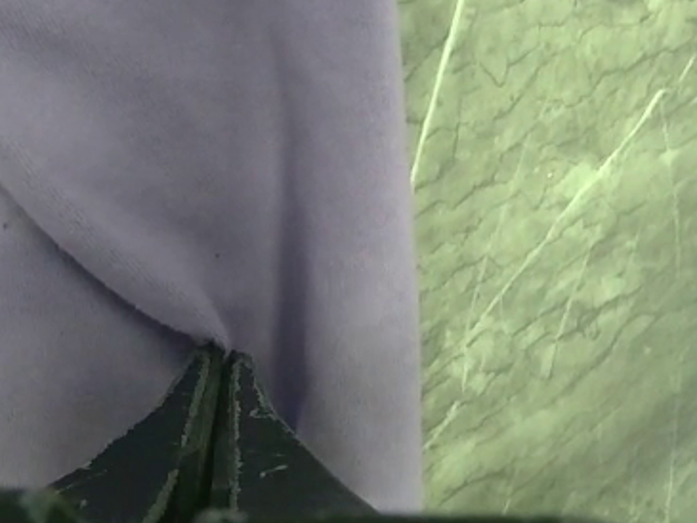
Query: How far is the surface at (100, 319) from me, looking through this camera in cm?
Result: Roughly 13.6 centimetres.
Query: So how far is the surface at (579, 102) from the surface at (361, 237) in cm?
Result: Roughly 8.3 centimetres.
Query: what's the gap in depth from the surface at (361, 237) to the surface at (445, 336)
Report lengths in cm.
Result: Roughly 4.4 centimetres.
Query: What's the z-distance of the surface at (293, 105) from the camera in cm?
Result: Roughly 14.6 centimetres.
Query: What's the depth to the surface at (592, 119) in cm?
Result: Roughly 20.9 centimetres.
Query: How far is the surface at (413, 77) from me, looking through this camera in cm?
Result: Roughly 16.8 centimetres.
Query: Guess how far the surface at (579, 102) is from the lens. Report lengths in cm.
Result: Roughly 20.4 centimetres.
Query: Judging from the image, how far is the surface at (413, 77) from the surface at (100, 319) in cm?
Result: Roughly 8.6 centimetres.
